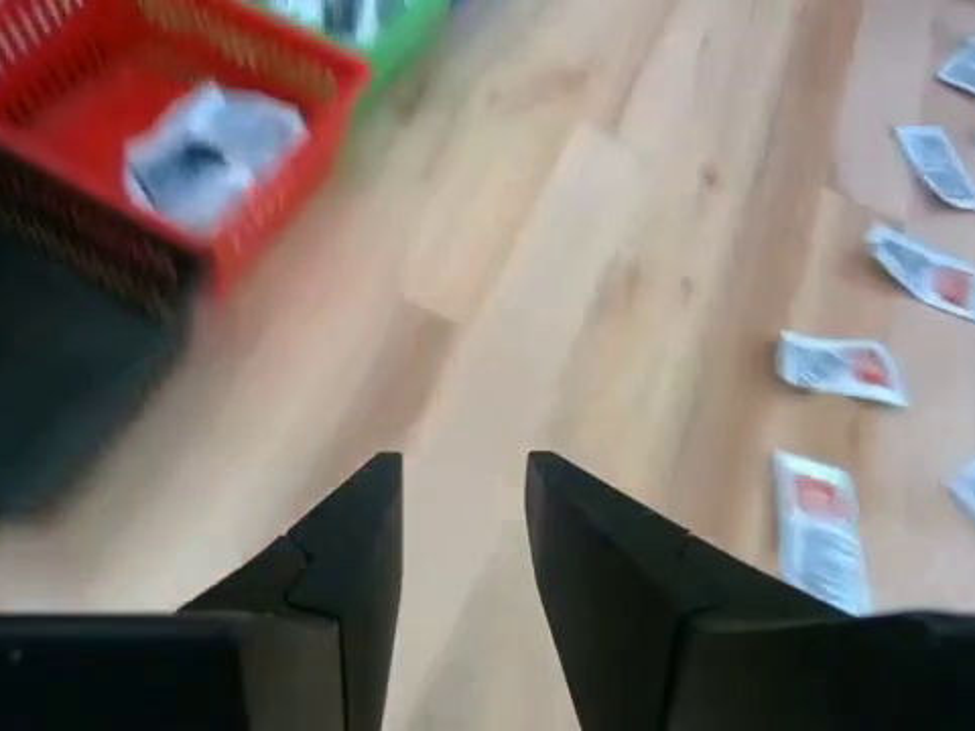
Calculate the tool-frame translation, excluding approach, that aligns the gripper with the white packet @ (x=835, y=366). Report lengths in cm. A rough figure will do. 18 centimetres right, 4 centimetres down.
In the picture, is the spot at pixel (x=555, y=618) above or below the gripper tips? Below.
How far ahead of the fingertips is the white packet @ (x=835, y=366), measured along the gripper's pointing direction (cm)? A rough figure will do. Approx. 18 centimetres.
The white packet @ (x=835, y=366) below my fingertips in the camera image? No.
